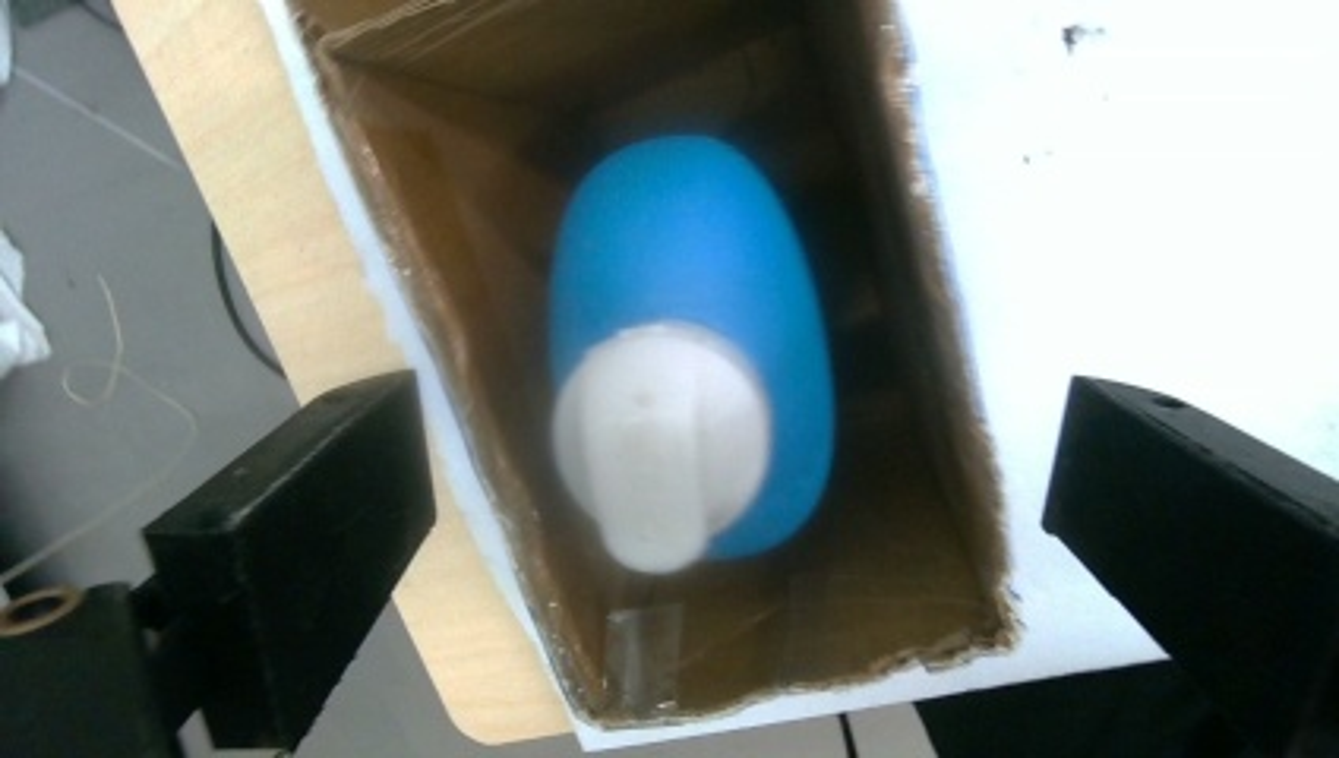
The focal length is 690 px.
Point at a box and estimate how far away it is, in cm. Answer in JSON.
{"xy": [484, 93], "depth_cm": 18.6}
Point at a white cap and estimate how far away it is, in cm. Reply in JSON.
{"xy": [661, 418], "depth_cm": 9.4}
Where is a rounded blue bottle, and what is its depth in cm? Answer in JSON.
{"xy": [727, 386], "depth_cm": 9.7}
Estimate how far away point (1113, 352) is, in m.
0.264
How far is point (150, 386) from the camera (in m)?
1.187
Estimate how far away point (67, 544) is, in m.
1.317
